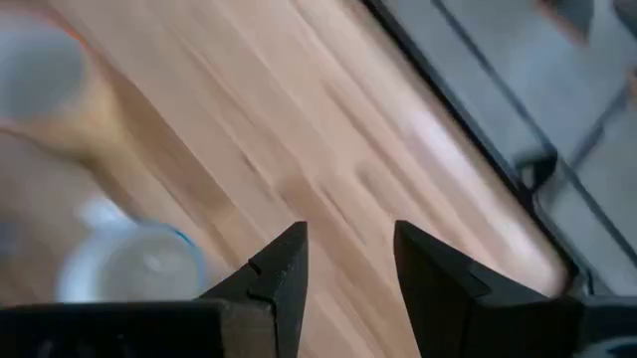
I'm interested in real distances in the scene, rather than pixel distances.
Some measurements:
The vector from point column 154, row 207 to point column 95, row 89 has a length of 13.0 centimeters.
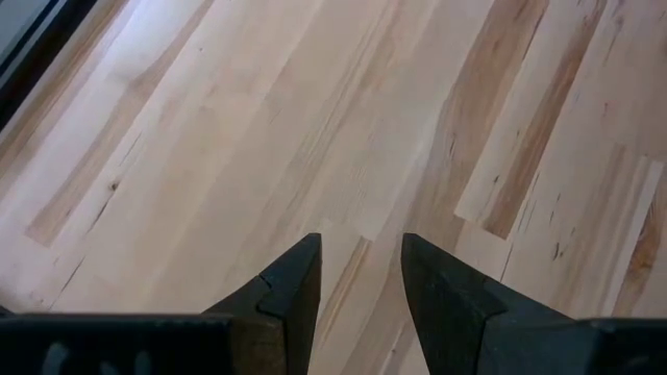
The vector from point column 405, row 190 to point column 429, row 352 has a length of 19.0 centimeters.
